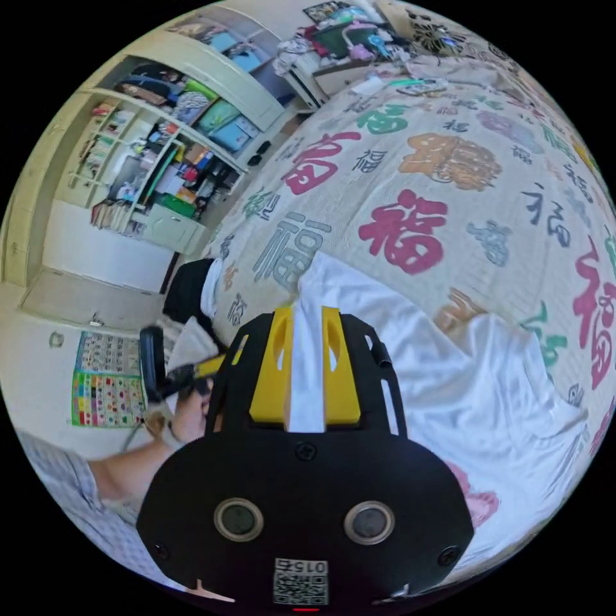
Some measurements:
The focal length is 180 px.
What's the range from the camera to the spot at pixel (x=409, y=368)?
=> 7.6 inches
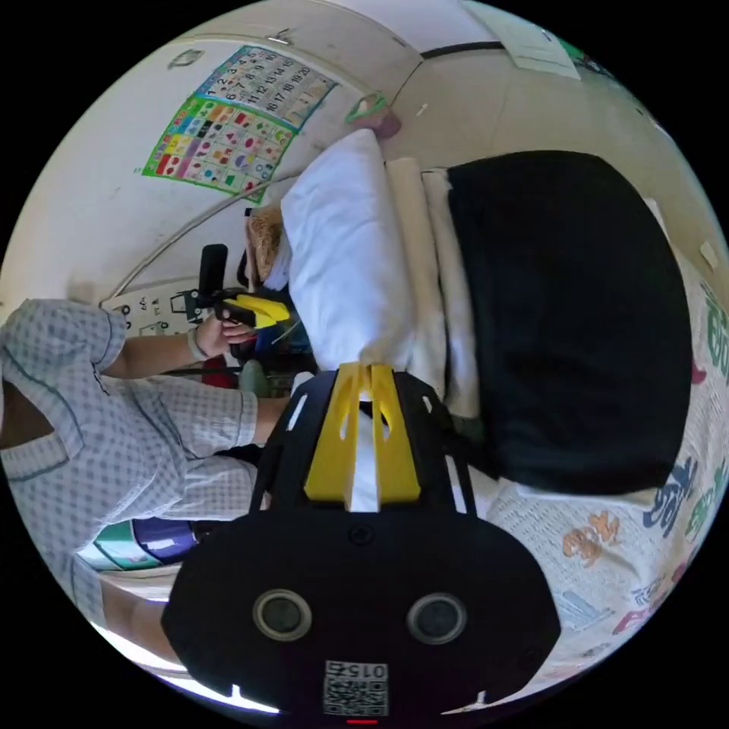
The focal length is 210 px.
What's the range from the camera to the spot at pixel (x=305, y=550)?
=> 1.6 inches
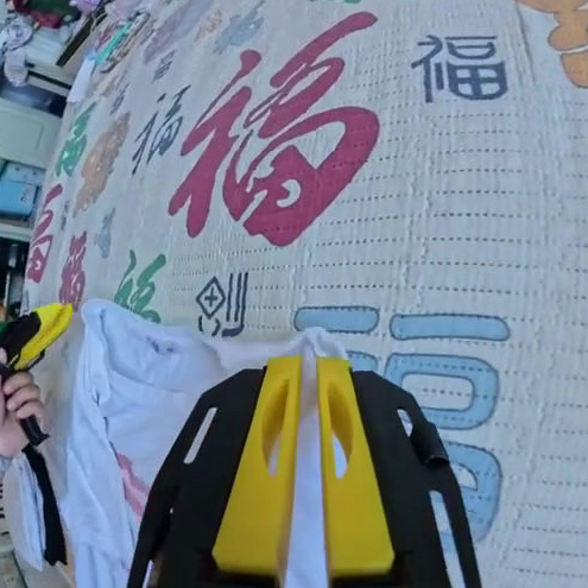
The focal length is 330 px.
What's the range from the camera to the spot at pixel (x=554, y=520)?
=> 3.8 inches
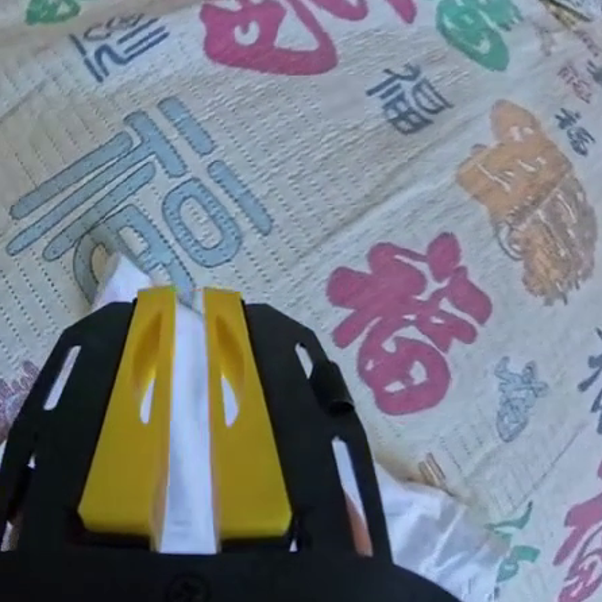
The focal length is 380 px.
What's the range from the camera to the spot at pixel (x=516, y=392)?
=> 12.0 inches
